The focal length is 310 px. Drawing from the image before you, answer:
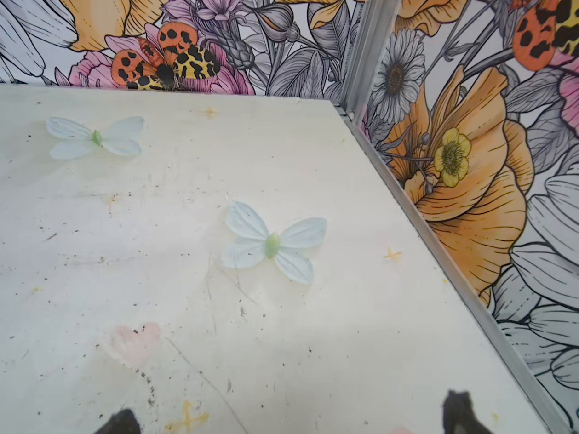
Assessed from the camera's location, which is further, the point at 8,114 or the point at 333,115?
the point at 333,115

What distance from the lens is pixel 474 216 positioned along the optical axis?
364 millimetres

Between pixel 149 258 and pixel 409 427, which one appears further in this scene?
pixel 149 258

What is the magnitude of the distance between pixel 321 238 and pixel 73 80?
424 millimetres

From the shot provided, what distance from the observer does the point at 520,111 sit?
312 mm

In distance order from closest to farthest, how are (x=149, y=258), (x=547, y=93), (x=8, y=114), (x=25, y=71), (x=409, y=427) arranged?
(x=409, y=427)
(x=149, y=258)
(x=547, y=93)
(x=8, y=114)
(x=25, y=71)

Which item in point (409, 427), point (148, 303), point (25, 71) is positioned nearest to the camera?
point (409, 427)

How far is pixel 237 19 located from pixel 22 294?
419mm

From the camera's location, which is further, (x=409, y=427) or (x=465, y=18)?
(x=465, y=18)

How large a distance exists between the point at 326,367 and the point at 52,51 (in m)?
0.509

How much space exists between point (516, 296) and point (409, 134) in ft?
0.823

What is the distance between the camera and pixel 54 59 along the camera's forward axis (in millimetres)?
441

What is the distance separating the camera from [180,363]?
0.207 metres

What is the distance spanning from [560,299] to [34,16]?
2.146 ft

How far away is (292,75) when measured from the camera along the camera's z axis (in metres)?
0.544

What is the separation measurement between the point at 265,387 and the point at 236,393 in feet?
0.066

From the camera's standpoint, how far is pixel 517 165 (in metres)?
0.315

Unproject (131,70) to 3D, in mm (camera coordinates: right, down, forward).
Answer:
(-231, -197, 475)

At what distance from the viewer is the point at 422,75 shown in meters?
0.439

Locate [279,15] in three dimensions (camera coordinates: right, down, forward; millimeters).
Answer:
(-15, -273, 483)

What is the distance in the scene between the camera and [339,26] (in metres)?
0.514

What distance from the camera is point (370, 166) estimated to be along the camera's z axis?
421 millimetres

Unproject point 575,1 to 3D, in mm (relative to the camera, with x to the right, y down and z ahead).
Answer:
(233, -163, 269)
